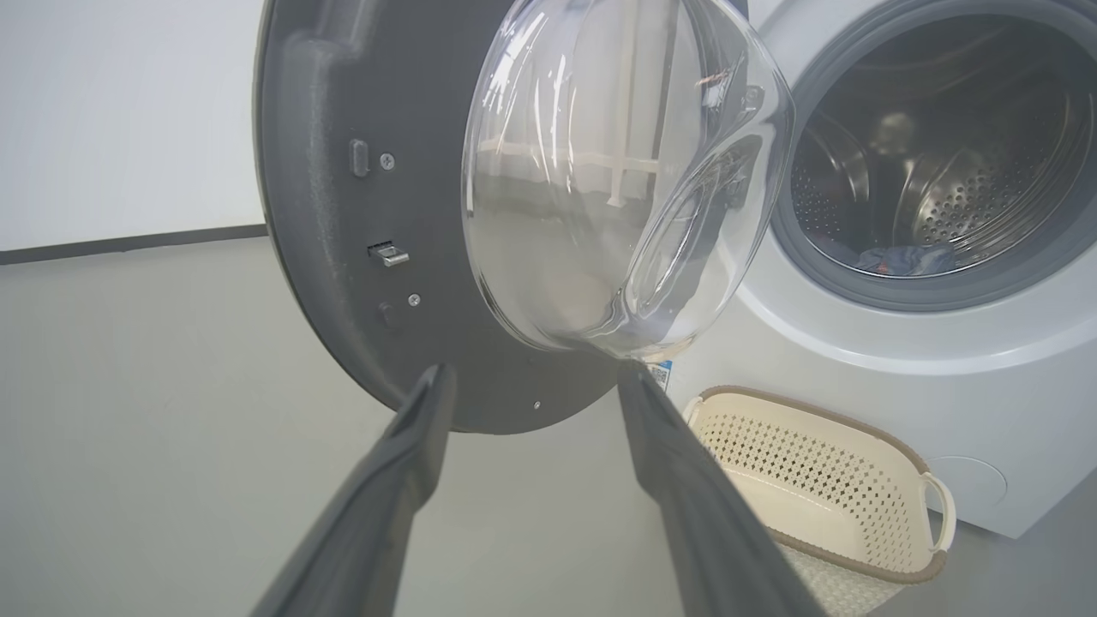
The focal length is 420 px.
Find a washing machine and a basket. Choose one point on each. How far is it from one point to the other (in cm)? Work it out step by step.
Washing machine: pixel (931, 344), depth: about 47.1 cm
Basket: pixel (832, 481), depth: about 55.9 cm
Offset across the image: about 20.2 cm
Depth offset = 55.9 - 47.1 = 8.8 cm
Total distance = sqrt(offset across the image^2 + depth offset^2) = sqrt(20.2^2 + 8.8^2) = 22.0 cm
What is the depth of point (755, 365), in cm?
57.9
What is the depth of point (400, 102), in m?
0.194
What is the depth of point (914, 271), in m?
0.455
